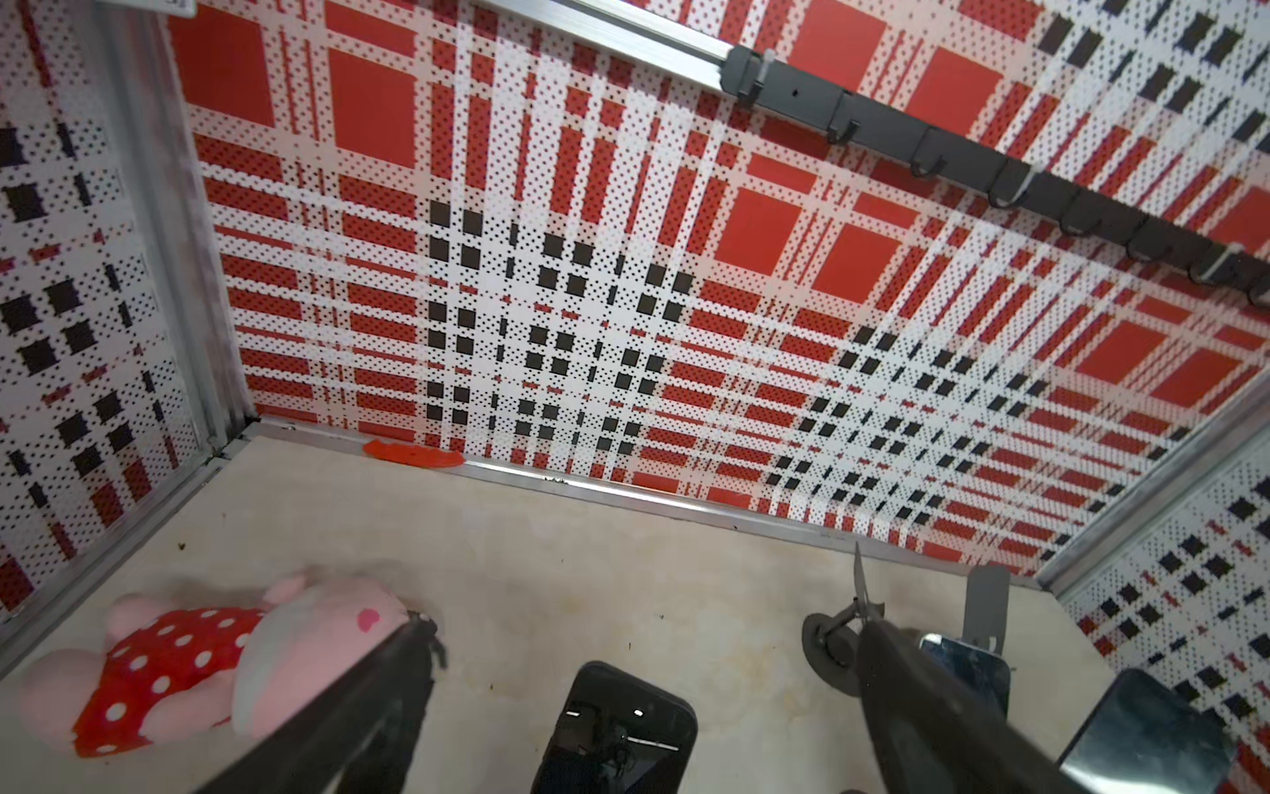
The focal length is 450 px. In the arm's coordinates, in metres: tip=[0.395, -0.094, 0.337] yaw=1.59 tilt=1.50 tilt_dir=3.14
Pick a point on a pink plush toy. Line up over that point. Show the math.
Pink plush toy: at (192, 668)
Spot straight below the gripper: below the picture
Gap right in the picture ≈ -0.214 m
Gap up in the picture ≈ 0.104 m
Picture right, in the arm's axes = (cos(yaw), sin(yaw)) = (cos(1.59), sin(1.59)) = (-0.019, 1.000)
Picture up, in the arm's axes = (-sin(yaw), cos(yaw)) = (-1.000, -0.019)
Move = gap right × picture right + gap up × picture up = -0.214 × (-0.019, 1.000) + 0.104 × (-1.000, -0.019) = (-0.100, -0.216) m
Goal = tip + move = (0.395, -0.094) + (-0.100, -0.216) = (0.295, -0.310) m
Distance to move = √((-0.100)² + (-0.216)²) = 0.238 m
Lined up before moving (within 0.02 m)? 0.238 ≥ 0.02, so no
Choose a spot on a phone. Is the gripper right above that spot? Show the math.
Phone: at (976, 668)
Spot straight below the gripper: below the picture
Gap right in the picture ≈ 0.313 m
Gap up in the picture ≈ 0.130 m
Picture right, in the arm's axes = (cos(yaw), sin(yaw)) = (cos(1.59), sin(1.59)) = (-0.019, 1.000)
Picture up, in the arm's axes = (-sin(yaw), cos(yaw)) = (-1.000, -0.019)
Move = gap right × picture right + gap up × picture up = 0.313 × (-0.019, 1.000) + 0.130 × (-1.000, -0.019) = (-0.136, 0.311) m
Goal = tip + move = (0.395, -0.094) + (-0.136, 0.311) = (0.259, 0.217) m
Distance to move = √((-0.136)² + 0.311²) = 0.339 m
Lined up (within 0.02 m)? 0.339 ≥ 0.02, so no
